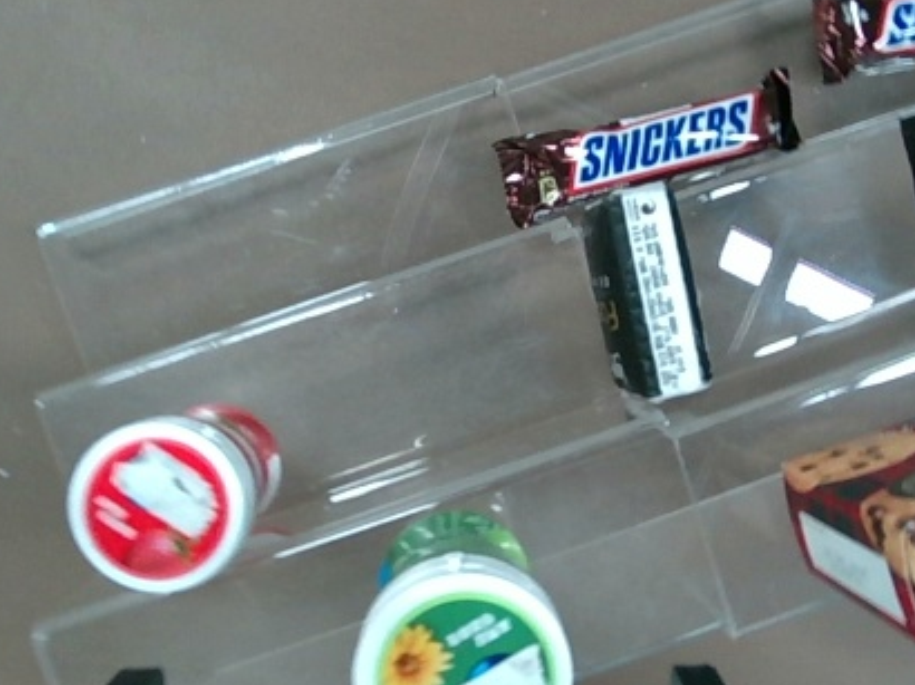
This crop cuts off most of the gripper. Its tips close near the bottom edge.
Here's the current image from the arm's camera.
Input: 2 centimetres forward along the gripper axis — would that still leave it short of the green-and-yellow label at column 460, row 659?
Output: yes
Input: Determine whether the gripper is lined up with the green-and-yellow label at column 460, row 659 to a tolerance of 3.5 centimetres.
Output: yes
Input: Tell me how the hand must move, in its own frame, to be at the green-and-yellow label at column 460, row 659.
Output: right 0.5 centimetres; down 2.3 centimetres; forward 5.5 centimetres
